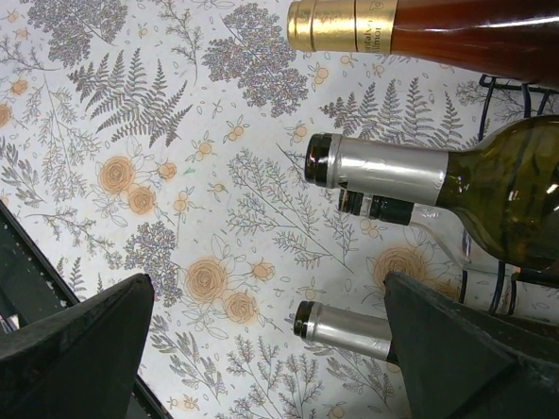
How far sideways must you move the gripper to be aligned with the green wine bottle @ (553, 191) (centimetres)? right 12.0
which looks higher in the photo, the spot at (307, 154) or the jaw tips The spot at (307, 154)
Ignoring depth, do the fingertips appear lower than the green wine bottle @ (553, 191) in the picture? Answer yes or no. Yes
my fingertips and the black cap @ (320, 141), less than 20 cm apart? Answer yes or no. Yes
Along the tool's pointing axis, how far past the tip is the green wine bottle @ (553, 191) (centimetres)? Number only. 4.0
